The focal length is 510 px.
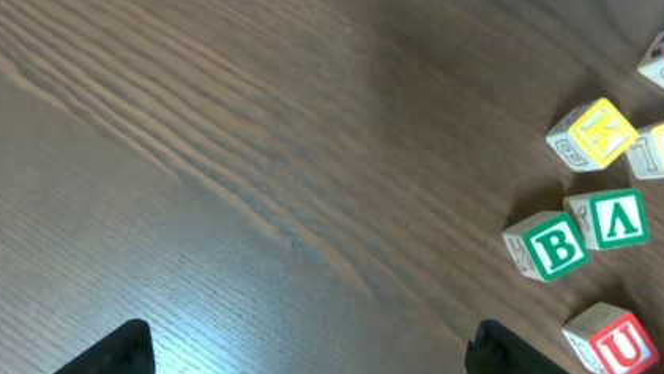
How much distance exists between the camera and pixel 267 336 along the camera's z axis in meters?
0.310

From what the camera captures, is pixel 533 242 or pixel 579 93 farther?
pixel 579 93

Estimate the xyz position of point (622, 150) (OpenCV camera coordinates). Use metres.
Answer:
(0.163, -0.021, 0.294)

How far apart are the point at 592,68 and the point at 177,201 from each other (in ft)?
0.892

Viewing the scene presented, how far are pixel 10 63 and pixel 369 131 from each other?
0.756 feet

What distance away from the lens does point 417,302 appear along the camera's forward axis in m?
0.315

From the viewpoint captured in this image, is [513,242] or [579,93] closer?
[513,242]

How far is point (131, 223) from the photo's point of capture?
0.309 meters

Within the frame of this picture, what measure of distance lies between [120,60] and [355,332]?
222 millimetres

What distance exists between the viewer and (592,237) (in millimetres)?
294

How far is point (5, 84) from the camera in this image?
30.9cm

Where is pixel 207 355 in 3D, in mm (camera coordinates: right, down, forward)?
(-75, 101, 308)

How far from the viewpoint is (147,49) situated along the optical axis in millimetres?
314

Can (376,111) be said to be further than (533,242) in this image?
Yes

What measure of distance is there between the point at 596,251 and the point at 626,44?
0.132 m

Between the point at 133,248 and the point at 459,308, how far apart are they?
0.202m

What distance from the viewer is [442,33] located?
1.060 ft

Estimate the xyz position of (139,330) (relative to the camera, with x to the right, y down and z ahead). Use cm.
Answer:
(-3.4, 2.5, 9.0)

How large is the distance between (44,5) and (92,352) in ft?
1.015

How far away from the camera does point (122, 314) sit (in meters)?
0.307

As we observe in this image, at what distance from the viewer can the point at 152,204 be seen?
1.017 feet
